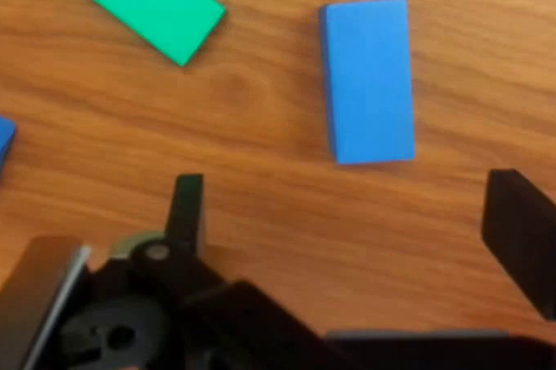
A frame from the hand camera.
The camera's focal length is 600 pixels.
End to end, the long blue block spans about 6.0 cm.
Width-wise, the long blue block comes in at 3.1 cm.
